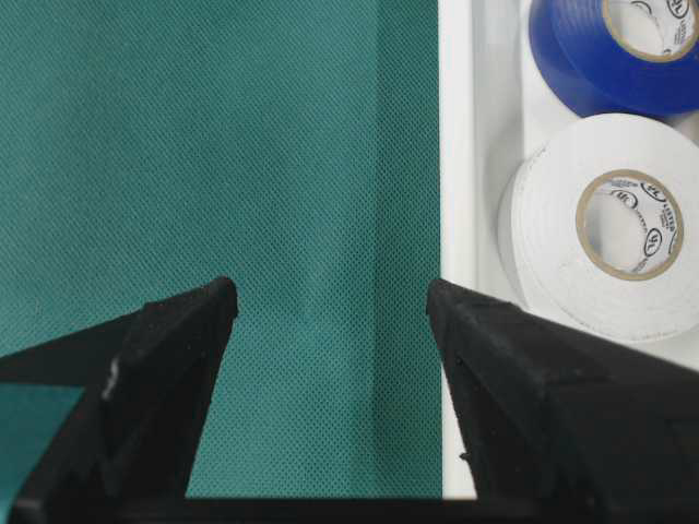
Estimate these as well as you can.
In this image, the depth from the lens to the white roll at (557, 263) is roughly 22.3 cm.
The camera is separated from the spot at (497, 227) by 24.3 cm.
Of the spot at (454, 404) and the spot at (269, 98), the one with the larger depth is the spot at (269, 98).
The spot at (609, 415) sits 8.2 cm from the camera.
